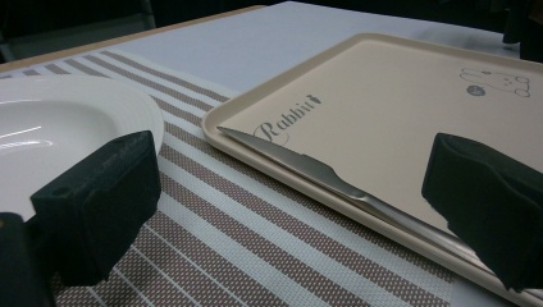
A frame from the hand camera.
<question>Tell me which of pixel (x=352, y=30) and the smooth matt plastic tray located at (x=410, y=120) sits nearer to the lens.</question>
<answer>The smooth matt plastic tray located at (x=410, y=120)</answer>
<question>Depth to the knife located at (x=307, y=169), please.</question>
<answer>About 19.9cm</answer>
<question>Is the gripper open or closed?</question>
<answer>Open</answer>
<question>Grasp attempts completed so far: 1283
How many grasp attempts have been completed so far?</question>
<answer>A total of 1283 grasp attempts have been completed so far.</answer>
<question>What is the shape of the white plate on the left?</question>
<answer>Round</answer>
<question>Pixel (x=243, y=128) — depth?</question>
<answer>About 23.9cm</answer>
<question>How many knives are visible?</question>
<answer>One</answer>
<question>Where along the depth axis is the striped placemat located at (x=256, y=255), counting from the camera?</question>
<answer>About 14.9cm</answer>
